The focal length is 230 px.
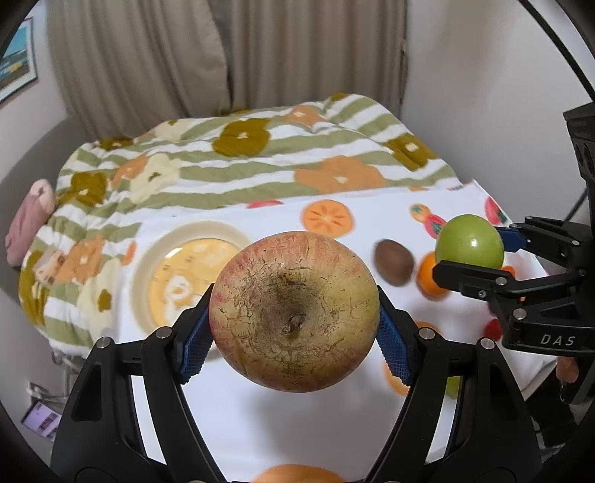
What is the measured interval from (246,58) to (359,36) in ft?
2.090

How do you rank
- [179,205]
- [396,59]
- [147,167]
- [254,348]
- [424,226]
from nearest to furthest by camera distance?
[254,348] → [424,226] → [179,205] → [147,167] → [396,59]

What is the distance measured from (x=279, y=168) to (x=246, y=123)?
12.85 inches

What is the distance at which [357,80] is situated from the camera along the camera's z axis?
44.15 inches

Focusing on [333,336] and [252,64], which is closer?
[333,336]

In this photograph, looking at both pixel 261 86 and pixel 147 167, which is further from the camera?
pixel 261 86

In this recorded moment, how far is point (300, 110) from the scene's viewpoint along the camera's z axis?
1039 mm

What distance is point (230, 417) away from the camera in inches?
6.82

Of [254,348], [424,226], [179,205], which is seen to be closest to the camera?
[254,348]

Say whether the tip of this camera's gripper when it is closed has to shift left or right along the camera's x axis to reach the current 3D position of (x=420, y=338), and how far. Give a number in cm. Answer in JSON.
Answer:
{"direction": "right", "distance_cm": 4.6}

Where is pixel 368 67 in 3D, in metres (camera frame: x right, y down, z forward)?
(0.426, -0.938, 1.052)

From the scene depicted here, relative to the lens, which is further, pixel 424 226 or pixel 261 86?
pixel 261 86

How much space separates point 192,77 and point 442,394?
50.18 inches

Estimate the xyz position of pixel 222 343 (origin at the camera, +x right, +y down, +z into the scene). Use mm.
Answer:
(-27, 43, 74)

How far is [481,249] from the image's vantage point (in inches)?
4.22

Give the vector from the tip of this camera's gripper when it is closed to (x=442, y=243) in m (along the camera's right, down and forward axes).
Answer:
(0.099, -0.024, 0.000)

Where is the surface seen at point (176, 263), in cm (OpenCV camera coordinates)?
(-17.5, 5.3, 30.1)

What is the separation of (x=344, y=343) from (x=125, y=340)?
12.33 inches

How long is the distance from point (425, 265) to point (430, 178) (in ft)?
1.774

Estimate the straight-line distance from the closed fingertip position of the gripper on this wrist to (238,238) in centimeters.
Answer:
19.4

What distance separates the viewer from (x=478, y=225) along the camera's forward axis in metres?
0.116

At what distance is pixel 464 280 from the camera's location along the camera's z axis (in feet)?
0.340

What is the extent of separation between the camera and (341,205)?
37.6 centimetres

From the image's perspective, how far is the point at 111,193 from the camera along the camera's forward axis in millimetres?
720

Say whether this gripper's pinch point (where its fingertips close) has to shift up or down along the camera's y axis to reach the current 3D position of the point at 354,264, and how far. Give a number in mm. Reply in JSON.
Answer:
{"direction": "up", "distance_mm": 20}

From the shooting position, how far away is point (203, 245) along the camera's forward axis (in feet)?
1.048

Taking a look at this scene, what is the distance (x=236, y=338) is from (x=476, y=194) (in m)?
0.509
